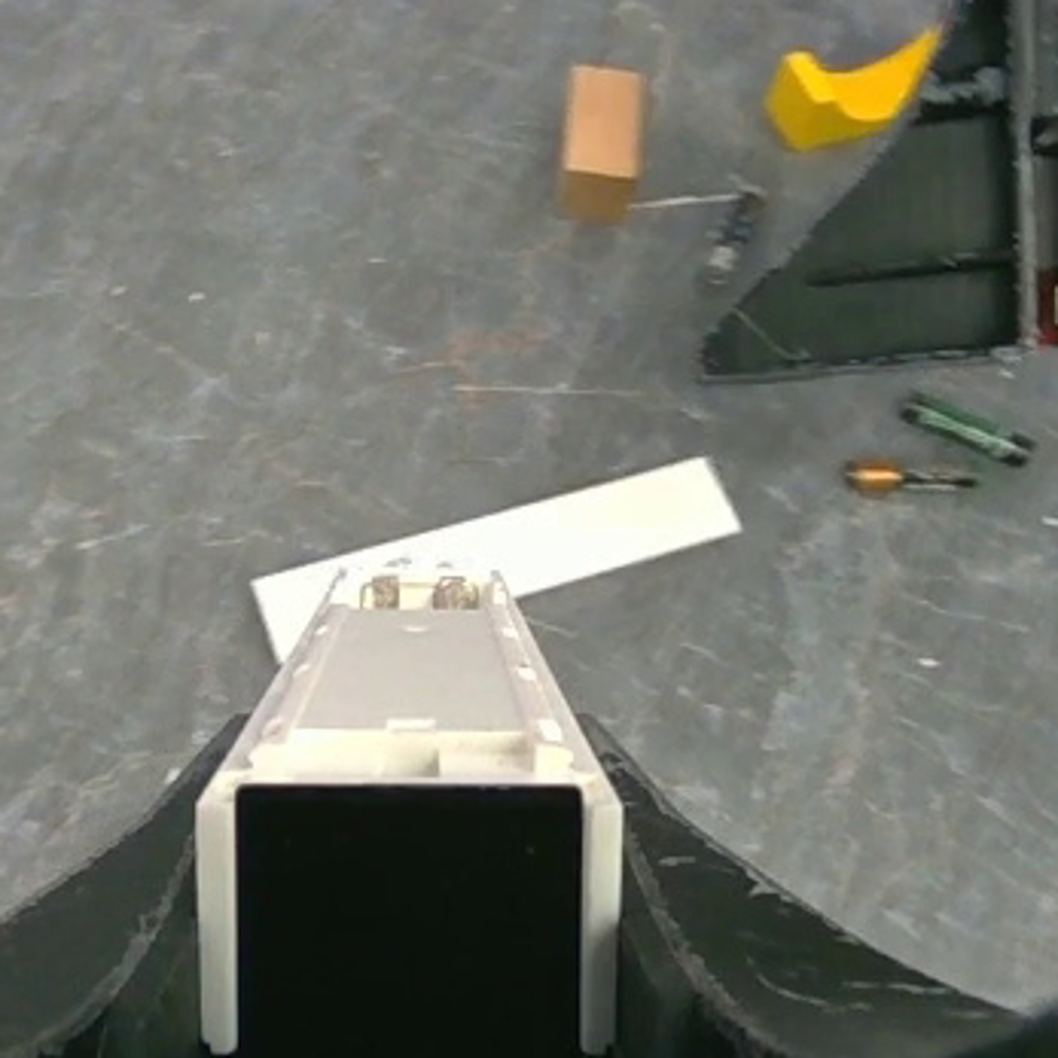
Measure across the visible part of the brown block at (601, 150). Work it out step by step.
Actual size: about 5.6 cm
Edges: (598, 220), (606, 68)
Size in the image = sqrt((606 - 598)^2 + (220 - 68)^2) = 152 px
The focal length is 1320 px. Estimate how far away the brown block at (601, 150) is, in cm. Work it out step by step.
Distance = focal length * actual size / size in the image = 1320 * 5.6 / 152 = 48.6 cm
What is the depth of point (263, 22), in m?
0.50
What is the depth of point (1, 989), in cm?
7.7
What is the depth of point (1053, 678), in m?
0.41
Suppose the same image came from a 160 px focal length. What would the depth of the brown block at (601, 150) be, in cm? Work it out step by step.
Distance = focal length * actual size / size in the image = 160 * 5.6 / 152 = 5.9 cm
